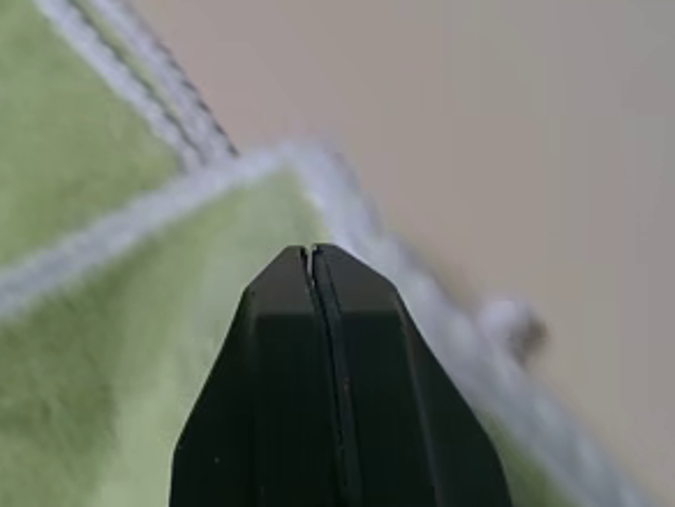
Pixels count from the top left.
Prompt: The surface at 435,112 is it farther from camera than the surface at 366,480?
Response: Yes.

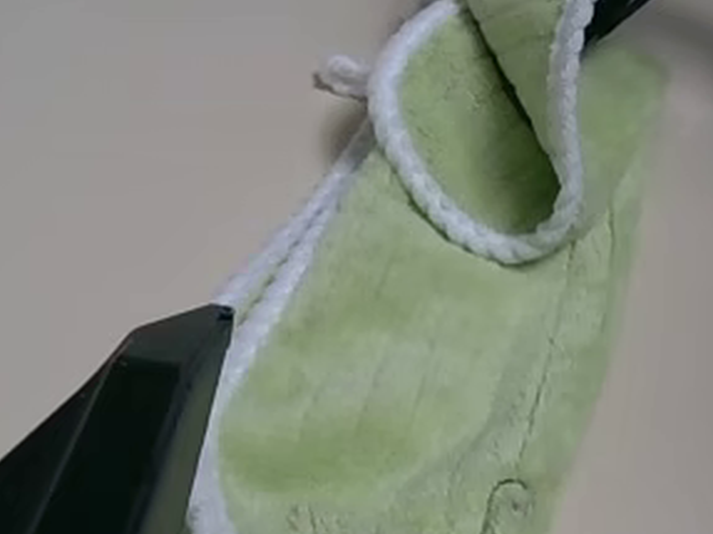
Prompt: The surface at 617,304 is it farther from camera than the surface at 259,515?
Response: Yes.

